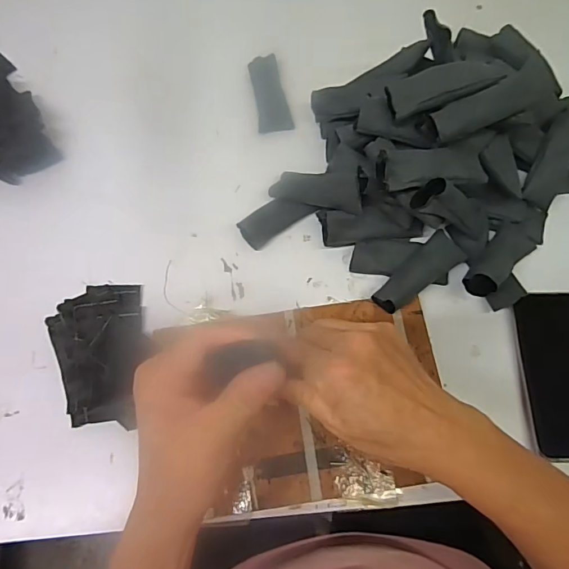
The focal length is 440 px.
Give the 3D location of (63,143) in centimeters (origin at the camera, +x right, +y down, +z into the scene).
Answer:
(-27.1, -17.4, 53.6)

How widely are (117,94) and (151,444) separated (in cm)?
49.7

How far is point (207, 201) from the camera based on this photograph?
506 mm

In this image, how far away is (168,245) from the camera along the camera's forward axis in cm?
48.8

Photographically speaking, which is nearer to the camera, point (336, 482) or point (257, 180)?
point (336, 482)

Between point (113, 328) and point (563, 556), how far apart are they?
40.5cm

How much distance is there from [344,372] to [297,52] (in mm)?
489

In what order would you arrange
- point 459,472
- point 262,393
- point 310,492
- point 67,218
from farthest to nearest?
point 67,218 → point 310,492 → point 459,472 → point 262,393

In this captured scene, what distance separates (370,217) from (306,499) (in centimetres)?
27.8

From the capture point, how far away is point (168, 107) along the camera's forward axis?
0.556m

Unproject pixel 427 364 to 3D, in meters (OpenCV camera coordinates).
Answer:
(0.140, 0.079, 0.430)

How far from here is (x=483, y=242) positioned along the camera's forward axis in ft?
1.495

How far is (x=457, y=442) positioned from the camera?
23.8 cm

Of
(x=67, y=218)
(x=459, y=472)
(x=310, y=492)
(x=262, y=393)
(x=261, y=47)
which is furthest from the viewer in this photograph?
(x=261, y=47)

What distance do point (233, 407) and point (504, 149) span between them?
39.1 centimetres

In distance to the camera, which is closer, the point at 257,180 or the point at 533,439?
the point at 533,439

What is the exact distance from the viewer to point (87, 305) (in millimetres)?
451

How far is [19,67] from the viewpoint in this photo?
57.9 centimetres

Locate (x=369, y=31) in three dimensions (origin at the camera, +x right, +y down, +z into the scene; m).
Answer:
(0.113, -0.335, 0.578)

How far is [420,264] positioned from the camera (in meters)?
0.441

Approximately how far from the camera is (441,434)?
9.33 inches

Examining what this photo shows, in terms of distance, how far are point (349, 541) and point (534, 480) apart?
8.33 inches

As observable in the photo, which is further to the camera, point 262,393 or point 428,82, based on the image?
point 428,82
